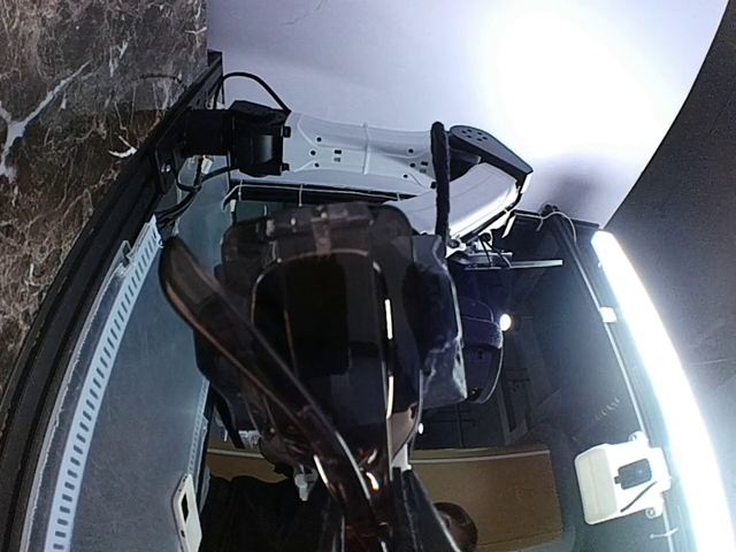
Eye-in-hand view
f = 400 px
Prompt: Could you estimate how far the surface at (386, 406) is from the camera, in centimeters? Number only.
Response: 8.5

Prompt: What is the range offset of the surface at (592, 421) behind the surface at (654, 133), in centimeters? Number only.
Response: 166.7

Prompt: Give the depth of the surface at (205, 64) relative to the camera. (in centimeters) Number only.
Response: 51.2

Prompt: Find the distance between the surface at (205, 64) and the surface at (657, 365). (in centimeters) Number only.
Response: 87.1

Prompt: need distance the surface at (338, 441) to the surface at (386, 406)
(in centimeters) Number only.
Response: 1.6

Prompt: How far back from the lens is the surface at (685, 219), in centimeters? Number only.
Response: 203.3

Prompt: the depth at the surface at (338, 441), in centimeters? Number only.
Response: 7.3

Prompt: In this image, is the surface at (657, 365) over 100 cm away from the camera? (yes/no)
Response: no

